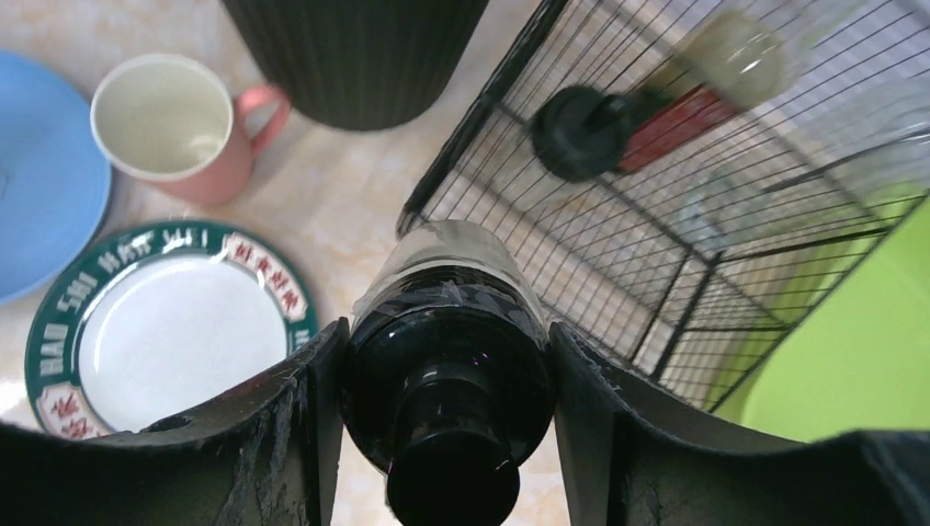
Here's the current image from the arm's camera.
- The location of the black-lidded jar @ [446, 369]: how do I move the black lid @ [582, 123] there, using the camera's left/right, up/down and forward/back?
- 8.0 cm to the left, 11.6 cm down, 19.4 cm back
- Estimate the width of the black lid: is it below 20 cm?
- yes
